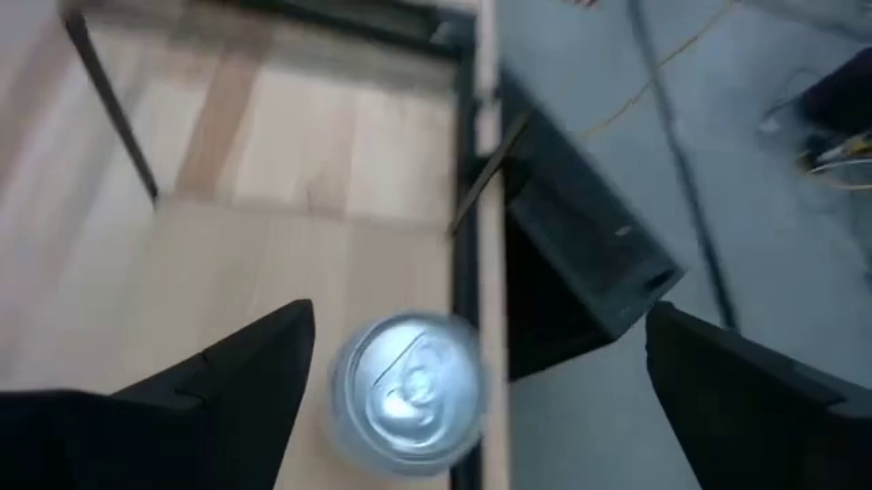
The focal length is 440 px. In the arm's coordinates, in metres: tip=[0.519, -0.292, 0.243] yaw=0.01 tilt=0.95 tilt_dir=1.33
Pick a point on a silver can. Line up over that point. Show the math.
Silver can: at (406, 389)
Spot straight below the gripper: (413, 384)
Error right in the picture ≈ -0.003 m
Error up in the picture ≈ -0.003 m
Picture right, in the arm's axes = (cos(yaw), sin(yaw)) = (cos(0.01), sin(0.01)) = (1.000, 0.010)
Picture up, in the arm's axes = (-sin(yaw), cos(yaw)) = (-0.010, 1.000)
Move = error right × picture right + error up × picture up = -0.003 × (1.000, 0.010) + (-0.003) × (-0.010, 1.000) = (-0.003, -0.003) m
Goal = tip + move = (0.519, -0.292) + (-0.003, -0.003) = (0.516, -0.295) m
Distance to move = √((-0.003)² + (-0.003)²) = 0.004 m
Lined up already (within 0.02 m)? 0.004 < 0.02, so yes
